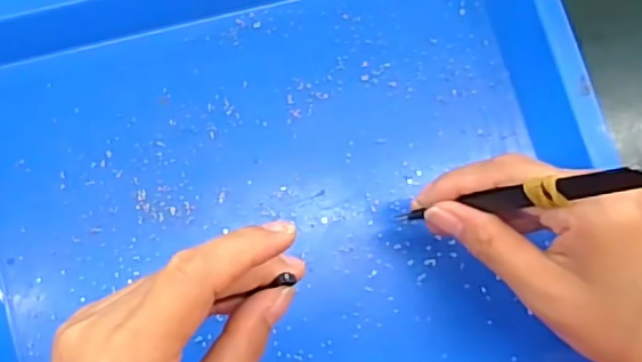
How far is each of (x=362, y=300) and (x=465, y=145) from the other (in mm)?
100

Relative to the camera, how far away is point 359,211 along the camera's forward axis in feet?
1.15

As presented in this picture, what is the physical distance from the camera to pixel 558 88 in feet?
1.17

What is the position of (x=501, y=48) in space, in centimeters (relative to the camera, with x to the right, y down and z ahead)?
(9.3, -7.1, 37.8)

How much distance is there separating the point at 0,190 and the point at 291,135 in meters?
0.15

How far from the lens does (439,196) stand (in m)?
0.32

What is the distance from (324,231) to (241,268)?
0.13m

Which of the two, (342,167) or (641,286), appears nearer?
(641,286)

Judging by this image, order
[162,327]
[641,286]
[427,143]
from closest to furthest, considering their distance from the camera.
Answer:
1. [162,327]
2. [641,286]
3. [427,143]

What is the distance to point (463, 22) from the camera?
0.38m

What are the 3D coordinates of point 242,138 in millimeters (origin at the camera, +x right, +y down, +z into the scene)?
(-43, -22, 347)

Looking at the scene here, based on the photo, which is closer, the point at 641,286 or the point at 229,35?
the point at 641,286

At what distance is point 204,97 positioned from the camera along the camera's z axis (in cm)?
34.8

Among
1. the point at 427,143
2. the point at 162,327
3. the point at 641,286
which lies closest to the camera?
the point at 162,327

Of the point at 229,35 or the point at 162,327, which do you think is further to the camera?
the point at 229,35

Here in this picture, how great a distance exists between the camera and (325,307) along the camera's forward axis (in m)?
0.34

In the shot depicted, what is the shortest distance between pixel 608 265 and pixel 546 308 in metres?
0.03

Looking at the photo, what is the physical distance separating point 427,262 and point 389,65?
0.350 ft

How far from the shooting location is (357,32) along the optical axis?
1.214 feet

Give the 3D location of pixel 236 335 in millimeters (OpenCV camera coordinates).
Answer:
(-32, 57, 241)

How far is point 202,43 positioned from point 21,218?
13.3 centimetres

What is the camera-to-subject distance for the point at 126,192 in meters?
0.33

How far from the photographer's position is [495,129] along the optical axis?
0.37 metres
